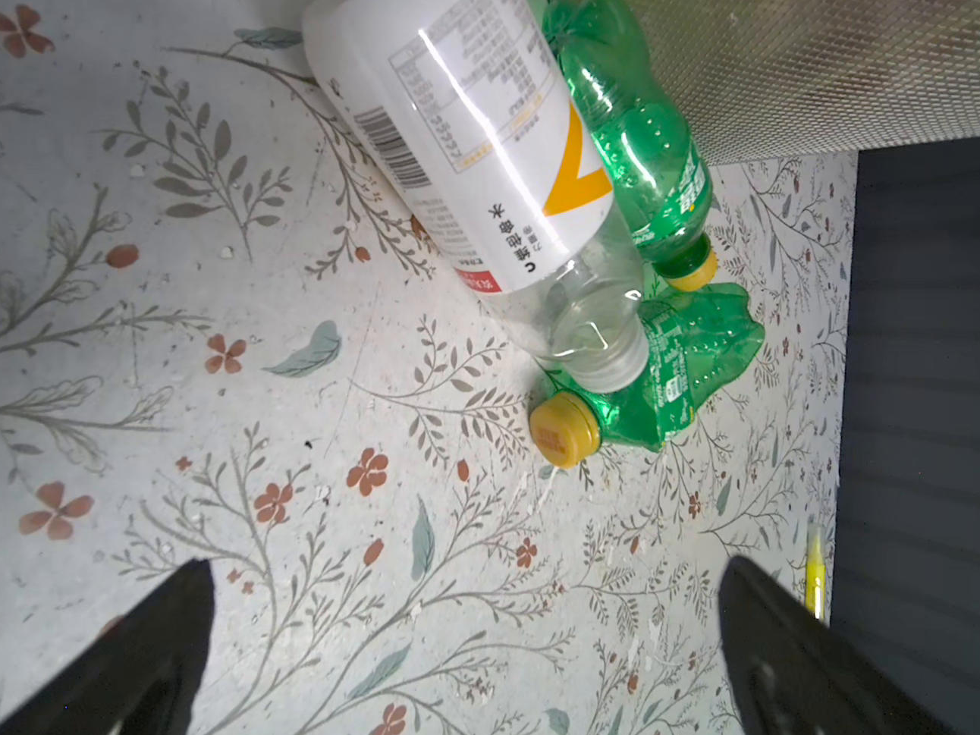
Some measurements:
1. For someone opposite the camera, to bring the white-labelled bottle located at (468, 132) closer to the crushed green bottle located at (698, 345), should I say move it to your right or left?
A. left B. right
A
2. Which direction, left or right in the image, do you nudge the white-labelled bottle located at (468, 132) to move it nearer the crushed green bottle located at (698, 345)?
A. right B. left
A
